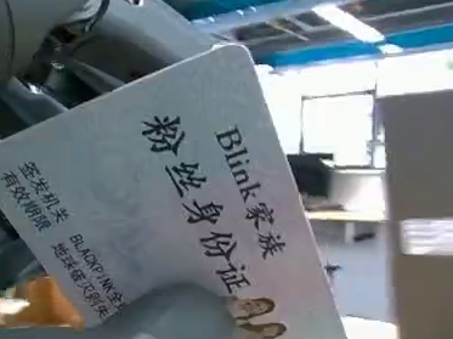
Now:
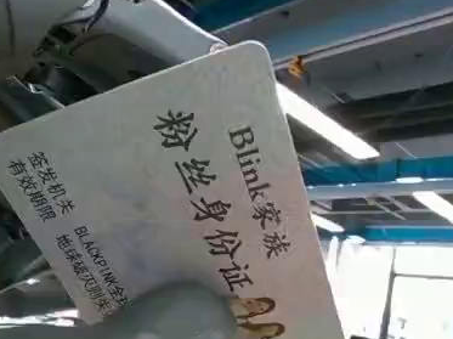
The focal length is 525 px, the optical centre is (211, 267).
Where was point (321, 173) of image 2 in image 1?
[221, 1]
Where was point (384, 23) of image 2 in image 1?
out of view
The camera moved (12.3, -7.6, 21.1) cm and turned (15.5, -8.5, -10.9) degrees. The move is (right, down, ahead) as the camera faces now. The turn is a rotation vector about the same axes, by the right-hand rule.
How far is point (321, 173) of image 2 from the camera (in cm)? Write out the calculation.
In image 1: (221, 1)
Lens distortion: small
Without the rotation = (221, 1) rotated by (-15.5, 8.5, 10.9) degrees = (329, 171)
Parallax in x = 329 − 321 = 8 px, too small to triangulate
Estimated depth ≈ 464.5 cm
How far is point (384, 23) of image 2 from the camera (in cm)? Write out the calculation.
In image 1: out of view, so can't triangulate
Estimated depth ≈ 237.1 cm
